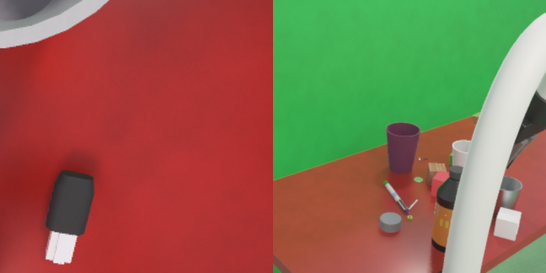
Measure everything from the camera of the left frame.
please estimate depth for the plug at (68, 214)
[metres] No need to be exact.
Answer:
0.16
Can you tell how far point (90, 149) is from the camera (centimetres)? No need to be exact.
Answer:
17
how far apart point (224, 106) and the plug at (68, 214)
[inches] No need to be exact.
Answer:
3
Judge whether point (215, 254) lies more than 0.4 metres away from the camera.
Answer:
No.
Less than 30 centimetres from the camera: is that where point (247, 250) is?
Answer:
Yes.
